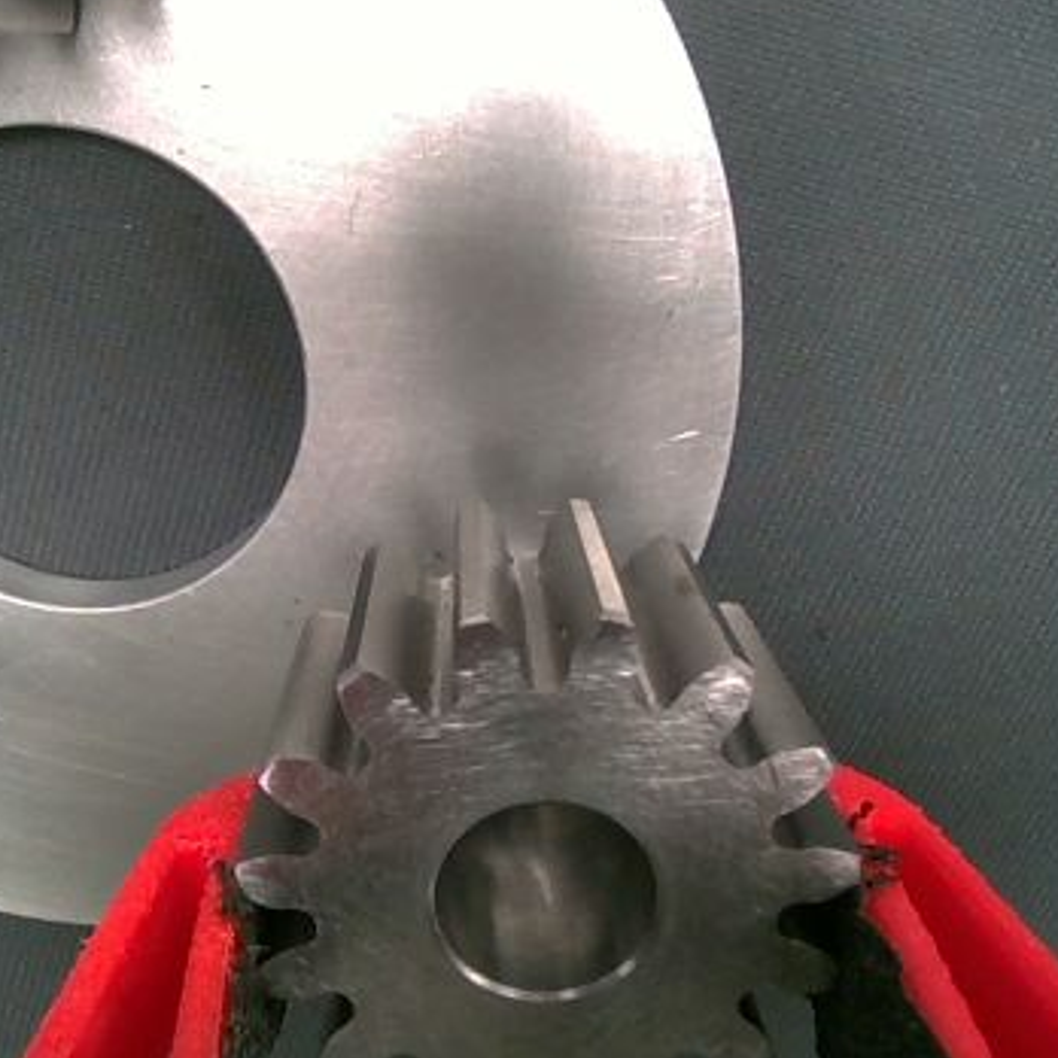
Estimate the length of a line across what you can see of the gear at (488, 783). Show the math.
True span ≈ 3.9 cm
Opposite edges: (359, 598), (679, 1057)
Span in the image = sqrt((679 - 359)^2 + (1057 - 598)^2) = 560 px
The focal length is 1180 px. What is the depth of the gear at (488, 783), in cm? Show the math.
Distance = focal length * true span / span in the image = 1180 * 3.9 / 560 = 8.2 cm
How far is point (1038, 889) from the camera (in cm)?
14.7
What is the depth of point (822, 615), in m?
0.133
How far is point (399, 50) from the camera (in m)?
0.106
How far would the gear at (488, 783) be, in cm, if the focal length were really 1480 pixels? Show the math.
Distance = focal length * true span / span in the image = 1480 * 3.9 / 560 = 10.3 cm
